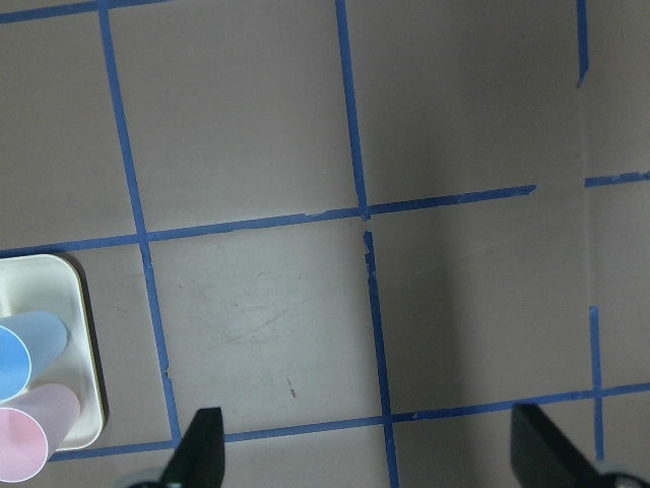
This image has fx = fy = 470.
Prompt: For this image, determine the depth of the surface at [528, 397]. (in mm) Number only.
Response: 534

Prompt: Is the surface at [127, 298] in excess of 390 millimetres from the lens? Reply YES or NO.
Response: YES.

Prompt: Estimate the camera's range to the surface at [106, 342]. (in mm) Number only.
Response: 521

